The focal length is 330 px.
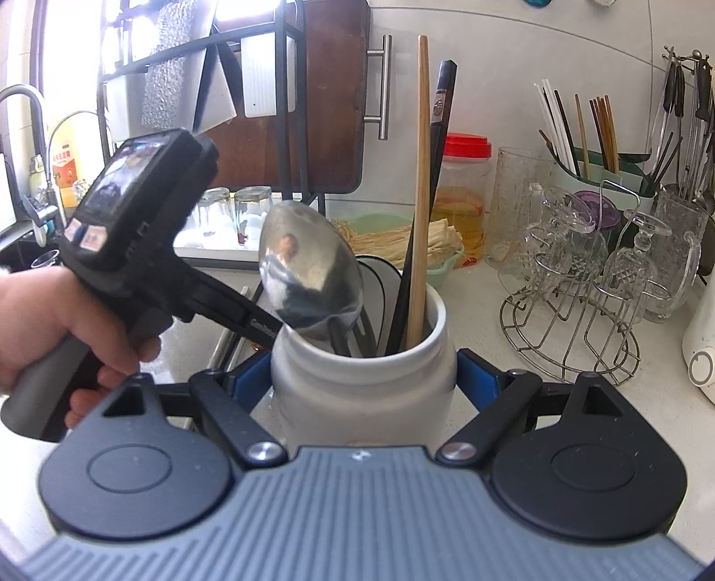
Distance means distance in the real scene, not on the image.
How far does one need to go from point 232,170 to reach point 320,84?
17.2 cm

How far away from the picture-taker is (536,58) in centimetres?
34.1

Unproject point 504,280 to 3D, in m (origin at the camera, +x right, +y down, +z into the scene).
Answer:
(0.180, 0.007, 0.384)

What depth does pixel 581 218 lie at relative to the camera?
0.244 m

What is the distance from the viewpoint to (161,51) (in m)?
0.268

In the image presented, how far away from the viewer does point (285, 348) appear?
10.1cm

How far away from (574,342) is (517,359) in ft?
0.245

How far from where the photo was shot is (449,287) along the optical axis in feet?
1.219

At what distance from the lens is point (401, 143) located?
44.3 cm

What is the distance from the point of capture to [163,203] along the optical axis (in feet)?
0.402

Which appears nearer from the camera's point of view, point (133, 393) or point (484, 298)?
point (133, 393)

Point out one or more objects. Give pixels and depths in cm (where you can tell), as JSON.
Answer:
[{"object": "matt wooden stick", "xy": [420, 192]}, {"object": "mirror-bright steel spoon", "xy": [311, 277]}, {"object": "glazed white ceramic crock", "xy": [364, 385], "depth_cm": 9.1}]

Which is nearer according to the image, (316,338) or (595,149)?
(316,338)

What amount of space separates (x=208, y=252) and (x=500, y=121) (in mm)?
444

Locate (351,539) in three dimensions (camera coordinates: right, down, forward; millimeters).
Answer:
(-1, 39, 37)

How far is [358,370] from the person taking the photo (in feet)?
0.294

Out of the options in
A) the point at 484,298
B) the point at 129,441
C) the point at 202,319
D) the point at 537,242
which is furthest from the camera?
the point at 484,298

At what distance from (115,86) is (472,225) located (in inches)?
20.15
